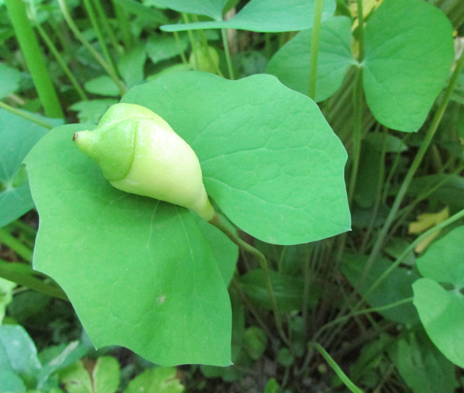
What would you say the width of the pale green seed capsule is, in mm? Answer in a sentence. -> The width across the pale green seed capsule works out to 16 mm.
So how far away from us is the green leaf at [128, 260] in this picture, in mm? Answer in a sentence. -> In camera coordinates, the green leaf at [128, 260] has a depth of 100 mm.
Let me check the distance from the green leaf at [128, 260] to the yellowing leaf at [428, 224]. (in mm) Answer in a sentence. -> The actual distance between the green leaf at [128, 260] and the yellowing leaf at [428, 224] is close to 145 mm.
Say the depth of the pale green seed capsule. (in mm) Answer in a sentence. -> The distance from the camera to the pale green seed capsule is 91 mm.
